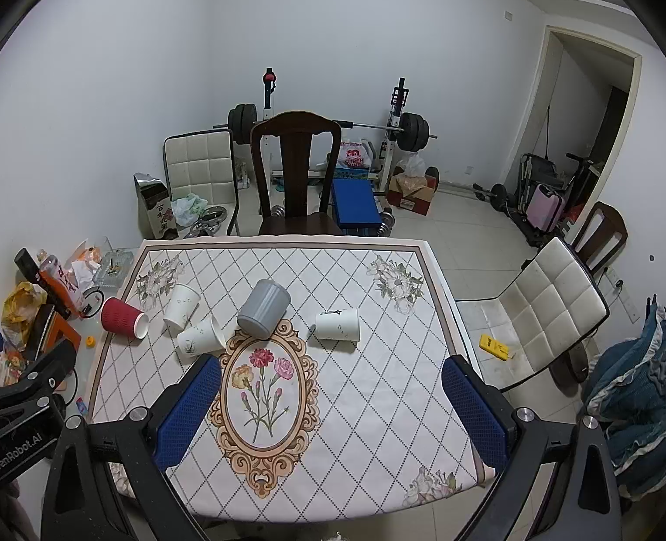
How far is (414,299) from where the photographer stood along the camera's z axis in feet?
2.15

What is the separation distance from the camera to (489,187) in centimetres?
268.7

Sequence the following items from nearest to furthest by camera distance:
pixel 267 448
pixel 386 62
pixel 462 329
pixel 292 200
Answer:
pixel 267 448, pixel 462 329, pixel 292 200, pixel 386 62

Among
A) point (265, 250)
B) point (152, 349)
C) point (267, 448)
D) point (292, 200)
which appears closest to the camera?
point (267, 448)

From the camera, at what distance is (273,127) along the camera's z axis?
1.07m

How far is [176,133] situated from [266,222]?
0.84 m

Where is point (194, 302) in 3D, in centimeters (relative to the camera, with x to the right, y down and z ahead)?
(-31.3, 7.1, 54.9)

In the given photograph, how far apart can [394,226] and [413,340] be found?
63.58 inches

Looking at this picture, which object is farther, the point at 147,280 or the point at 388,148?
the point at 388,148

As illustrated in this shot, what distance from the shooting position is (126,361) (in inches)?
17.85

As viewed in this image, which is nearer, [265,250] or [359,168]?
[265,250]

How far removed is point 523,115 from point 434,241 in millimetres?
1889

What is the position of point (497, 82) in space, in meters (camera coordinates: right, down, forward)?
(1.569, -1.819, 1.725)

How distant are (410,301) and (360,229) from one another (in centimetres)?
116.6

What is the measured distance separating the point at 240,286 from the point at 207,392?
56.5 cm

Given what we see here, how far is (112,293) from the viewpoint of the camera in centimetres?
57.4

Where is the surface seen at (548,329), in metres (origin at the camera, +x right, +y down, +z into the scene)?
(0.842, 0.221, 0.778)

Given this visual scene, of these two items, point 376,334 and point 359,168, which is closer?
point 376,334

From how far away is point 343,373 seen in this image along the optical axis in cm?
50.9

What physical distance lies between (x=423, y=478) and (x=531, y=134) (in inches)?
127.14

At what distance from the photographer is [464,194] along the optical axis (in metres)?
2.65

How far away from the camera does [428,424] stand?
0.44 meters

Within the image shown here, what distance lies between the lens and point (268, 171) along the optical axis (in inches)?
85.02
